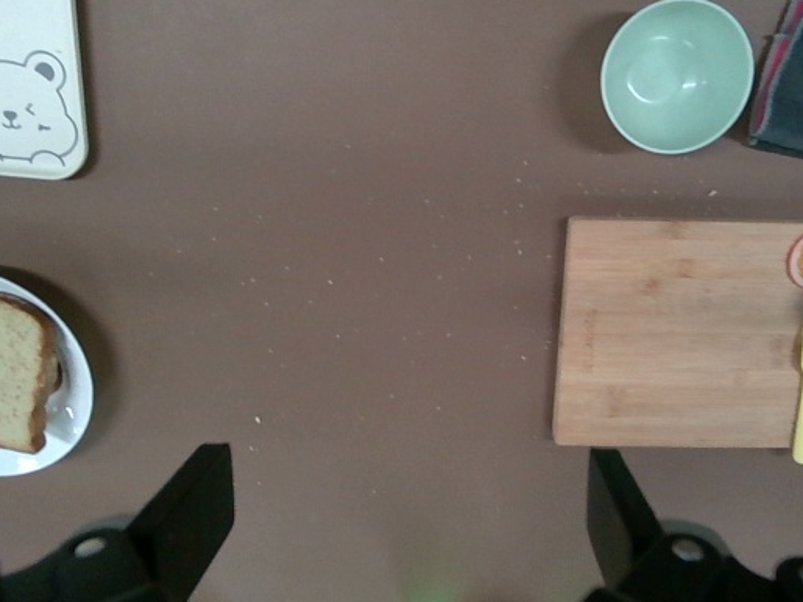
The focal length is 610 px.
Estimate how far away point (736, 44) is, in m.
0.468
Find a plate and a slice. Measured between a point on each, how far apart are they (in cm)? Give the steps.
Plate: pixel (69, 404), depth: about 59.0 cm
Slice: pixel (3, 334), depth: about 54.4 cm
Offset across the image: about 8.2 cm
Depth offset = 59.0 - 54.4 = 4.6 cm
Total distance = sqrt(offset across the image^2 + depth offset^2) = sqrt(8.2^2 + 4.6^2) = 9.4 cm
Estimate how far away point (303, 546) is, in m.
0.671
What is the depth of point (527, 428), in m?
0.624
